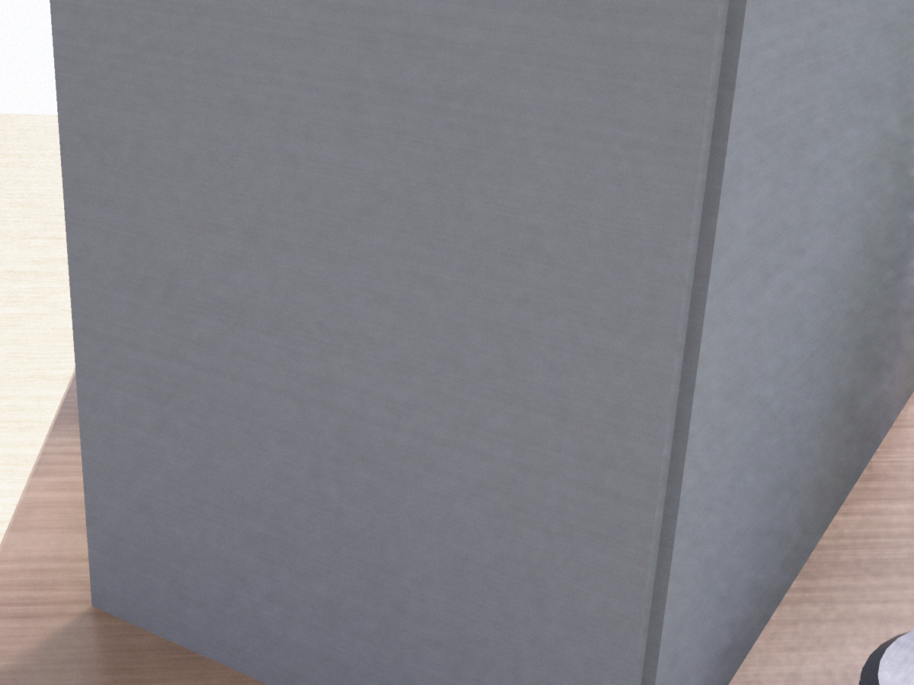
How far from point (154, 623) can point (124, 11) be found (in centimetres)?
18.5

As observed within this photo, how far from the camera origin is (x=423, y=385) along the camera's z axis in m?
0.302

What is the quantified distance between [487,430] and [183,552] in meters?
0.120

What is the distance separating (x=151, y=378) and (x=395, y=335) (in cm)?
8.8

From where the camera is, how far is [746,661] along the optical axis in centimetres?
38.8

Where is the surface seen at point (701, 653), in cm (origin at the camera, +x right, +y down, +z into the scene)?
(6.6, 8.4, 33.5)

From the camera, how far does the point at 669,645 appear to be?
30.4 centimetres

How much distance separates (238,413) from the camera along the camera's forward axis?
0.338m

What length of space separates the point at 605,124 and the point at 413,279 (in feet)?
0.207

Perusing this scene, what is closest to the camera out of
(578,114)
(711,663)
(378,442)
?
(578,114)

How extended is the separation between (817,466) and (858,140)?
12.0cm

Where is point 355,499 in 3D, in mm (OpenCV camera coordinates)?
(-27, 41, 325)

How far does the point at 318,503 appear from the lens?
332 mm

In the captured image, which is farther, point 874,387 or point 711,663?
point 874,387

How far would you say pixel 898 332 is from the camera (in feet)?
1.670

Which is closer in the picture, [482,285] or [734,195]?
[734,195]

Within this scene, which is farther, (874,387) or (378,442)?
(874,387)

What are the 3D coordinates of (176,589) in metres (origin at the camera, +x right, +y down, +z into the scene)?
(-0.085, 0.075, 0.374)

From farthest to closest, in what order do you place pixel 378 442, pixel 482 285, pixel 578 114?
pixel 378 442, pixel 482 285, pixel 578 114

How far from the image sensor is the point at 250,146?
307mm

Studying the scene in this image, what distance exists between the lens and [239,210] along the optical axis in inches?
12.43

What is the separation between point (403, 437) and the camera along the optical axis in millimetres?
311

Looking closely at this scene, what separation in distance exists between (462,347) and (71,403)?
29.7 cm
